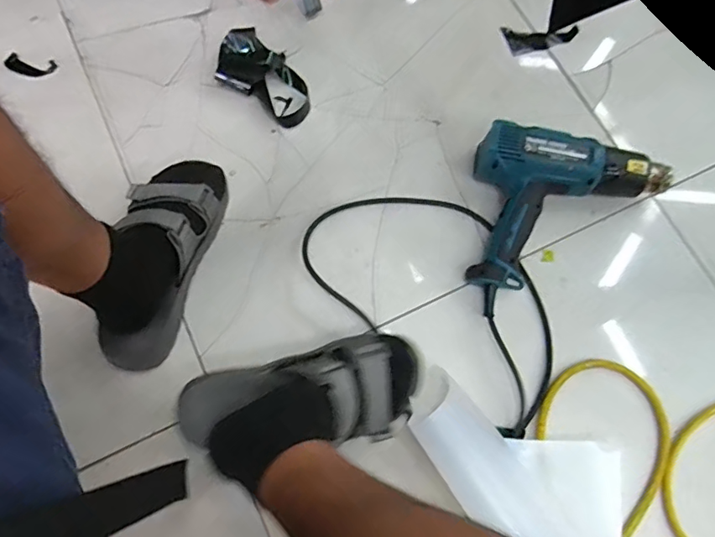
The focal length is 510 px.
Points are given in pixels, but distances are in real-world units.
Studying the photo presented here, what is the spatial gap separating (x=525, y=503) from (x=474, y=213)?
33.3 centimetres

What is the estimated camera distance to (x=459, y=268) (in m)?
0.625

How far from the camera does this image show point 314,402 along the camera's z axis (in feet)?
1.584

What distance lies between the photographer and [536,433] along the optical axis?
1.843 ft

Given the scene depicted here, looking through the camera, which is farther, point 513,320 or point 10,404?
point 513,320

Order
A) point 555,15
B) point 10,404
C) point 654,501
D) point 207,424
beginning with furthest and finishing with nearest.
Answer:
point 654,501, point 207,424, point 555,15, point 10,404

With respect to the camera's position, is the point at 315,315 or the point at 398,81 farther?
the point at 398,81

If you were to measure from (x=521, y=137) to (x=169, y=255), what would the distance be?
42.7 cm

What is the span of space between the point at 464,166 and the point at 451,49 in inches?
7.57

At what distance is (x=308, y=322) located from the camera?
0.594 metres

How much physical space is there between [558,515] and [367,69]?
592 millimetres

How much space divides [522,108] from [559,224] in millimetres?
173

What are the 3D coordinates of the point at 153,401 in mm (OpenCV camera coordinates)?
(-226, 147, 569)

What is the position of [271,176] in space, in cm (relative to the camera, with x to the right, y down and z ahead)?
(-11.0, -11.8, 65.9)

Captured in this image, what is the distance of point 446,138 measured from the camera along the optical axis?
0.685 metres

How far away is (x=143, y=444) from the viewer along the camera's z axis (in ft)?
1.822

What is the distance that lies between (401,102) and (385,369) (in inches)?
14.75

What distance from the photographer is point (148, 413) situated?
1.853 ft

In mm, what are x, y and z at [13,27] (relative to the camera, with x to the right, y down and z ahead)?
(-483, -339, 721)

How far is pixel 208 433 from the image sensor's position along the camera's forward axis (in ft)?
1.619

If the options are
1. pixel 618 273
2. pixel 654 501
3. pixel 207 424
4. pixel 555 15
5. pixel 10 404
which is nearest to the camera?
pixel 10 404

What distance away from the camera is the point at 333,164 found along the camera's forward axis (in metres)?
0.665

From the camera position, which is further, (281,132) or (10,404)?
(281,132)
